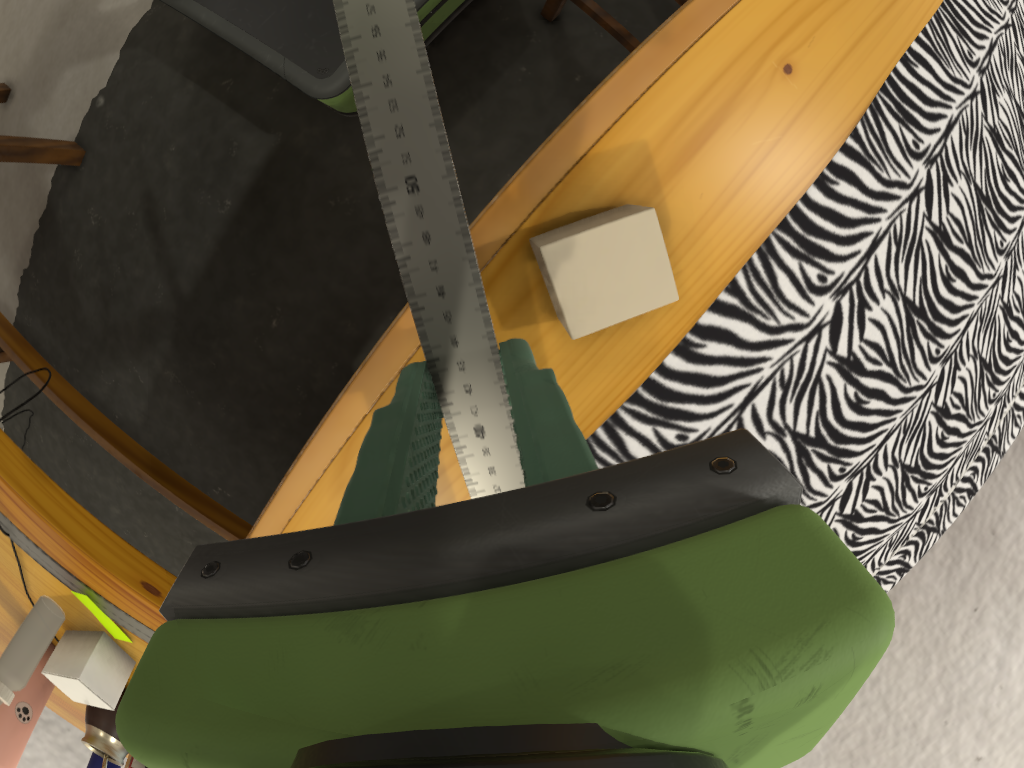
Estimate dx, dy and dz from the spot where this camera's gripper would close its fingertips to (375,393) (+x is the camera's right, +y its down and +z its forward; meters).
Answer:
(-0.055, 0.007, 0.051)

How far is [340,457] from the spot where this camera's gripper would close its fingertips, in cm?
11.2

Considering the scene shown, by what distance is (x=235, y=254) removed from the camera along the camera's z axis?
2.904 feet

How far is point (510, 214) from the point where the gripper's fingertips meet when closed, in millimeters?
81

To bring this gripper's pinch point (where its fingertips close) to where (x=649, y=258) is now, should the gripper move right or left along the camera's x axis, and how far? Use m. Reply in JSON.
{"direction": "right", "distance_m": 0.075}

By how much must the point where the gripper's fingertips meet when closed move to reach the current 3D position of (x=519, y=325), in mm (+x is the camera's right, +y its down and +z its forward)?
(21, -27, 43)

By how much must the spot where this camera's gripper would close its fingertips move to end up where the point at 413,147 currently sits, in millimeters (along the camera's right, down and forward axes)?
(-17, -79, -42)

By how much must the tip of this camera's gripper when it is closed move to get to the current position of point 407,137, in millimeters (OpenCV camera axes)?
(-19, -82, -44)

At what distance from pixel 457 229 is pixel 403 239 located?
0.064ft

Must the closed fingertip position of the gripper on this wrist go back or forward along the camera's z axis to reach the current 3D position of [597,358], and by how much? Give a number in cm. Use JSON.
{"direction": "forward", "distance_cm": 5.4}

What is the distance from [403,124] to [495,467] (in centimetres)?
14.1

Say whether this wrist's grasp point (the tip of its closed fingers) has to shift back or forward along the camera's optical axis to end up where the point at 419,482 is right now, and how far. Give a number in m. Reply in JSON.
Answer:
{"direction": "back", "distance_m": 0.063}

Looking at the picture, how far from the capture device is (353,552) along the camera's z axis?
6.8 centimetres

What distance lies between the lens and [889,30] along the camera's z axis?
0.163 m

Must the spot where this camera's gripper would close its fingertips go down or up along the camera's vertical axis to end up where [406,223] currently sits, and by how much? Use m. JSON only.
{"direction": "up", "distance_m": 0.054}

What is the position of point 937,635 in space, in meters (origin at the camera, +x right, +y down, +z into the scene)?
(1.306, 0.772, 0.838)

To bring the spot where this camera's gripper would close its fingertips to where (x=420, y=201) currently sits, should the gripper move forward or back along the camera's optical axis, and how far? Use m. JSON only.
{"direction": "back", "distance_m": 0.034}

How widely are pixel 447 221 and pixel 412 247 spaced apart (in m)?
0.015

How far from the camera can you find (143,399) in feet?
3.264

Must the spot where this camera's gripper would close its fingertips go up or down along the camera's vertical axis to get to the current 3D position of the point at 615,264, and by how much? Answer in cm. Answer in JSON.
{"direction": "up", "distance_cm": 4.7}
